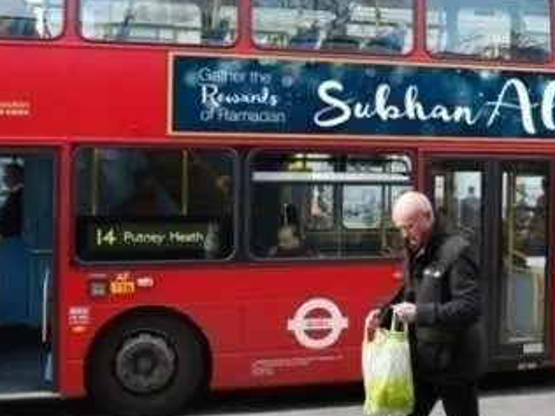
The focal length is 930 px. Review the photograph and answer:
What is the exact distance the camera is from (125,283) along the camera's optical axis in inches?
290

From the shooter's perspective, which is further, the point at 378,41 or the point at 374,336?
the point at 378,41

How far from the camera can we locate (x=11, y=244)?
896 cm

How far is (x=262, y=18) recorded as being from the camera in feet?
25.0

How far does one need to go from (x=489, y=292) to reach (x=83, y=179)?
3.67 meters

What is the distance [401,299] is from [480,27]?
13.5 ft

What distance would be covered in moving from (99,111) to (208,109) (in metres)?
0.85

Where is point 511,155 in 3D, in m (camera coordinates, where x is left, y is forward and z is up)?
(-2.10, 8.27, 0.47)

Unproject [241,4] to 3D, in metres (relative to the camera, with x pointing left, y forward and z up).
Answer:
(0.30, 7.59, 1.67)

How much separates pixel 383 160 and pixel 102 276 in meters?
2.51

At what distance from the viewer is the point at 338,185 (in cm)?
779

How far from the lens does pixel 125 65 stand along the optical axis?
7330mm

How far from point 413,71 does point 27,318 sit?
14.1 feet

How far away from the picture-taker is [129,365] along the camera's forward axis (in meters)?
7.49

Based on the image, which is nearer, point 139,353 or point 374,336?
point 374,336

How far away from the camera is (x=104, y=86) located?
728cm

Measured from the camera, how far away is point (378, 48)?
790cm

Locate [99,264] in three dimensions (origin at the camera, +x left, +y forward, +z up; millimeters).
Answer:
(1381, 7341, -432)

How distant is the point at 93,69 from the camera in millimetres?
7255

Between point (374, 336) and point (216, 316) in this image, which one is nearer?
point (374, 336)

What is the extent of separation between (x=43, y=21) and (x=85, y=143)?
99 cm
